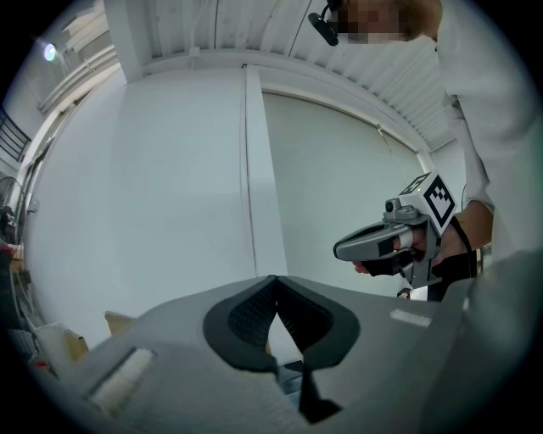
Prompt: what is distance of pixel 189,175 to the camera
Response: About 15.8 inches.

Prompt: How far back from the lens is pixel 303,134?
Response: Depth: 33.0 inches.

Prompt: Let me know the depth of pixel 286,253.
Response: Roughly 24.1 inches.

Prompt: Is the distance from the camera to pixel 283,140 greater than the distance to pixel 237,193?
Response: yes

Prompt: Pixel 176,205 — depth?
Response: Around 14.5 inches.

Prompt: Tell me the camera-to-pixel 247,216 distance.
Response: The camera is 16.2 inches from pixel 247,216.

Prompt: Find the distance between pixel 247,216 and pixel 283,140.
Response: Best guess: 25.3 inches.

